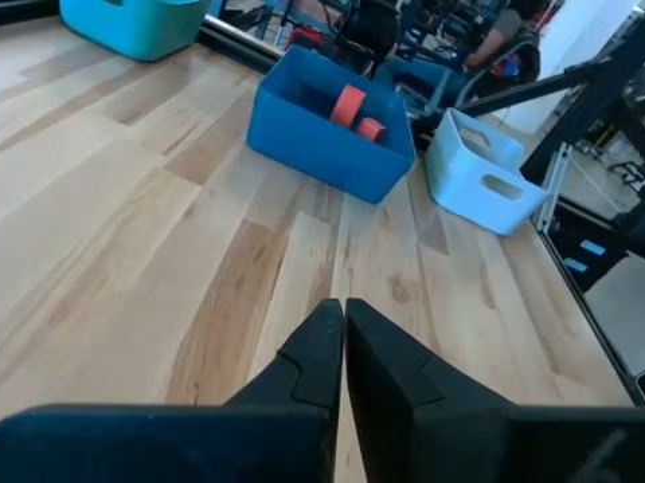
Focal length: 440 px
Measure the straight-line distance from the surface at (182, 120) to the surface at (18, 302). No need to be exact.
285 millimetres
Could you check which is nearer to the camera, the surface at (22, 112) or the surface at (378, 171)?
the surface at (22, 112)
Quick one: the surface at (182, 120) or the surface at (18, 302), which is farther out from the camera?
the surface at (182, 120)
